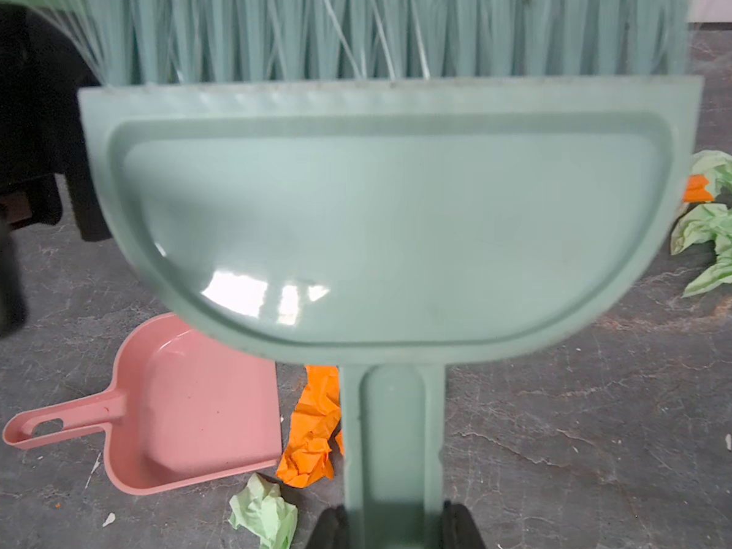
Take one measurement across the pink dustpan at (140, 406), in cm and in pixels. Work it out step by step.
Real size ~ 12.2 cm
Edges: (125, 339), (159, 491)
Apparent size = sqrt((159 - 125)**2 + (491 - 339)**2) = 156 px
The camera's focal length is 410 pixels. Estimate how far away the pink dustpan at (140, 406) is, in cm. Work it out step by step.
Depth = focal length * real size / apparent size = 410 * 12.2 / 156 = 32.1 cm
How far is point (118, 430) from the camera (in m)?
0.323
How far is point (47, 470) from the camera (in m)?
0.350
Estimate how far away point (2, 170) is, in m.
0.125
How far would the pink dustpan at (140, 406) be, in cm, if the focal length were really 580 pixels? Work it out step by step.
Depth = focal length * real size / apparent size = 580 * 12.2 / 156 = 45.4 cm
